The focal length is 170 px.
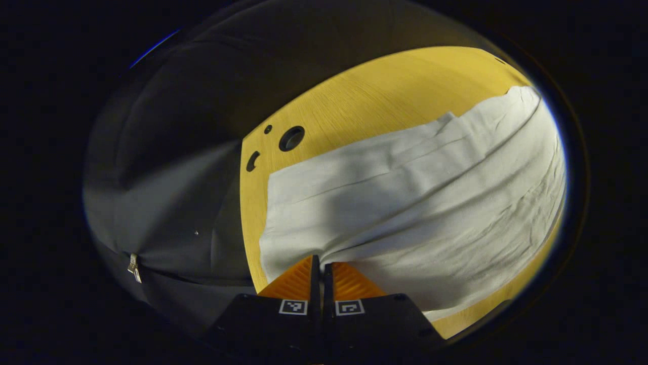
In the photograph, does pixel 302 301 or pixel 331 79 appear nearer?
pixel 302 301

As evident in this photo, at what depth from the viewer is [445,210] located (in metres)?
0.102

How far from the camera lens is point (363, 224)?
13.2 centimetres

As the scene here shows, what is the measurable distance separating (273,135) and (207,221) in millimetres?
357

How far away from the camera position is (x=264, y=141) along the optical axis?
0.307 meters

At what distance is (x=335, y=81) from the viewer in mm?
278

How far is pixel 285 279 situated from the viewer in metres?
0.092

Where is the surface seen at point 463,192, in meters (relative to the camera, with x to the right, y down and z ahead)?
(0.115, 0.007, 0.097)

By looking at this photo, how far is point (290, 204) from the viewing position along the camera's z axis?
17.7 centimetres

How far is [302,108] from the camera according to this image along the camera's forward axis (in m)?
0.288

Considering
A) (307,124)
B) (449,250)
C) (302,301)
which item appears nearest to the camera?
(302,301)

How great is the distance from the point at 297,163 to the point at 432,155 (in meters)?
0.150

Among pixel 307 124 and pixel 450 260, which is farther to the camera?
pixel 307 124

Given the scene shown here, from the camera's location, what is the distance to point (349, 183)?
15.6 cm

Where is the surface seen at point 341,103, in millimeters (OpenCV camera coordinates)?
(31, -157, 240)

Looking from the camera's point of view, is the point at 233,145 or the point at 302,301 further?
the point at 233,145

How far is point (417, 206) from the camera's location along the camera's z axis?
0.113m

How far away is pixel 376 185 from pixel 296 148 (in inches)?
6.04

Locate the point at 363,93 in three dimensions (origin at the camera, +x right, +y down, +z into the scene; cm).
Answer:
(6.6, -17.6, 22.6)

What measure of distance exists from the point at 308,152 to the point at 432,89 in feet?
0.747

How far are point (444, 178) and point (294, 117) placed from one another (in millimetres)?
278

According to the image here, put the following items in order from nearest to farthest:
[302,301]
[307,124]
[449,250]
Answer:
[302,301] → [449,250] → [307,124]

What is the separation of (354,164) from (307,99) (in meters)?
0.233
